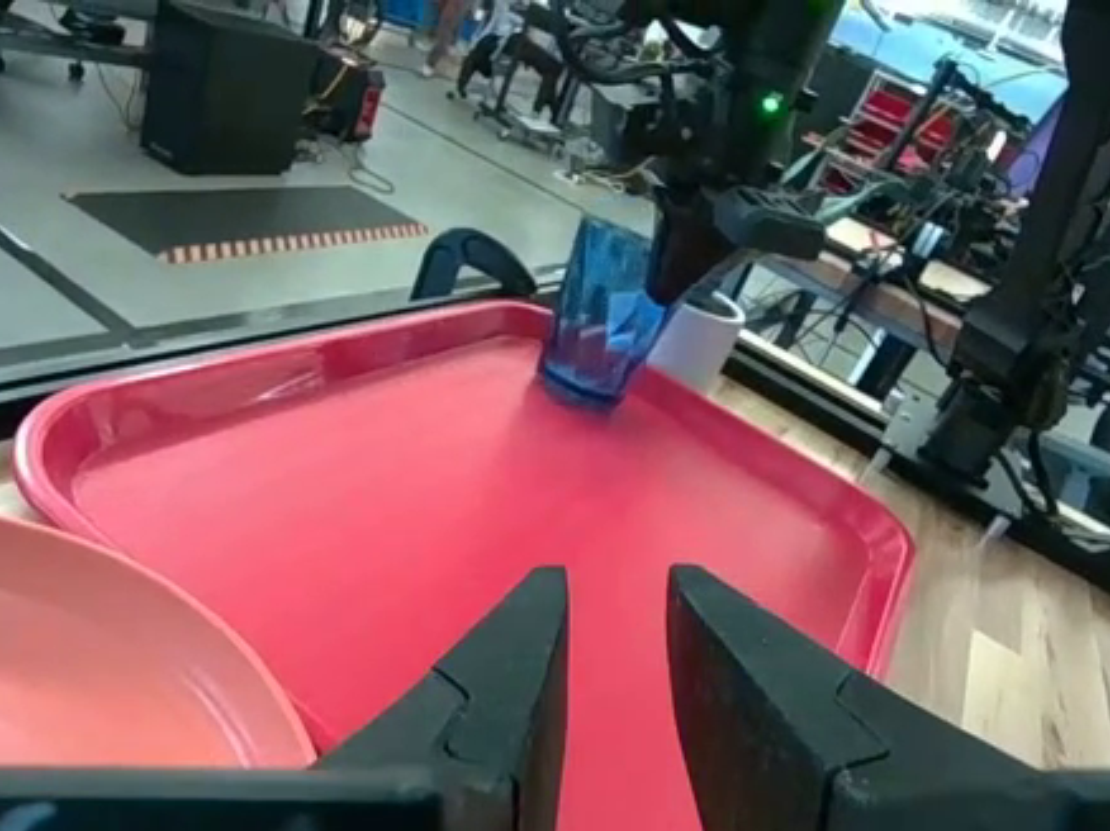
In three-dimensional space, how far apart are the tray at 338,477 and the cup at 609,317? 0.226 metres
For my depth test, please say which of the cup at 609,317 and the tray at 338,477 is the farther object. the cup
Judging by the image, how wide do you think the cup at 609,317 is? 0.070 metres
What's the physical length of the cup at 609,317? 0.121 metres
